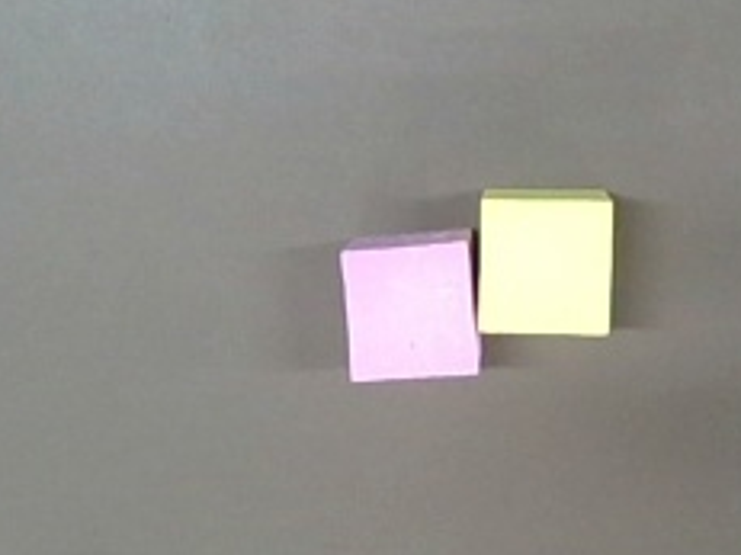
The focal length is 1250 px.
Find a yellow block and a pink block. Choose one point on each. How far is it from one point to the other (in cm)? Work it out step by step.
Yellow block: pixel (546, 242), depth ≈ 56.8 cm
Pink block: pixel (408, 306), depth ≈ 57.3 cm
Offset across the image ≈ 7.0 cm
Depth offset = 57.3 - 56.8 = 0.5 cm
Straight-line distance = √(offset across the image² + depth offset²) = √(7.0² + 0.5²) = 7.0 cm
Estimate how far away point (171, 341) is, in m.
0.636
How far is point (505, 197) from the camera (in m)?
0.598
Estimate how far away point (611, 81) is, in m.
0.618
